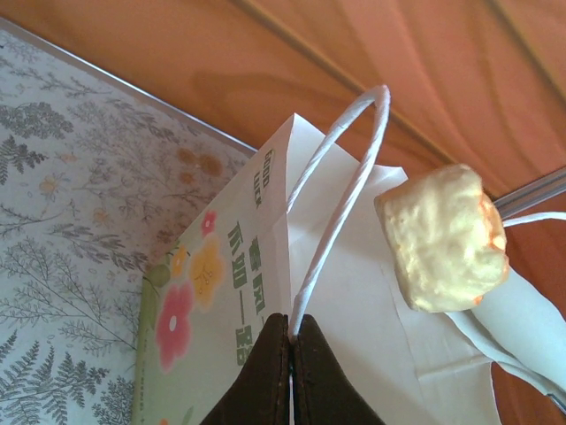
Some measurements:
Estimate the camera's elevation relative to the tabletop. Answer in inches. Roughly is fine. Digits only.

14

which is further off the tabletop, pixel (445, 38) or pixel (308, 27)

pixel (445, 38)

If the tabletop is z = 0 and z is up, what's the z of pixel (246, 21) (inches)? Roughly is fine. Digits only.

6

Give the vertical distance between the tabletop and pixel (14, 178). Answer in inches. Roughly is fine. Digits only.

0

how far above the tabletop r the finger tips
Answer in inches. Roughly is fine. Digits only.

11

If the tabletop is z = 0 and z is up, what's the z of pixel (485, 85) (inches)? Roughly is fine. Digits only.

12

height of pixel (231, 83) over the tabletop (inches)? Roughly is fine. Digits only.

3

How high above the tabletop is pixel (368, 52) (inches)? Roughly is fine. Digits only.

9

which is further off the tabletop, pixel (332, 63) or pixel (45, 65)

pixel (332, 63)

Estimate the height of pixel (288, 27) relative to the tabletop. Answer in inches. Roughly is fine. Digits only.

7

